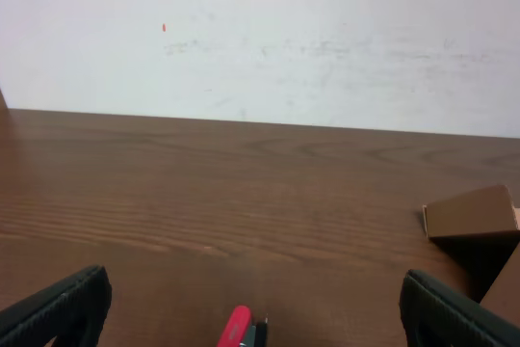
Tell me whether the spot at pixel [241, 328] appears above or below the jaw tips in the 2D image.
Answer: Below.
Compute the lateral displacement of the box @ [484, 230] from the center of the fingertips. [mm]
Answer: 200 millimetres to the right.
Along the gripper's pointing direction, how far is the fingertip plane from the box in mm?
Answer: 148 millimetres.
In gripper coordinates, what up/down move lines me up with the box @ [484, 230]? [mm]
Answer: 89 millimetres down.
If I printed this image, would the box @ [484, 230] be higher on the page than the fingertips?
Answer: Yes.
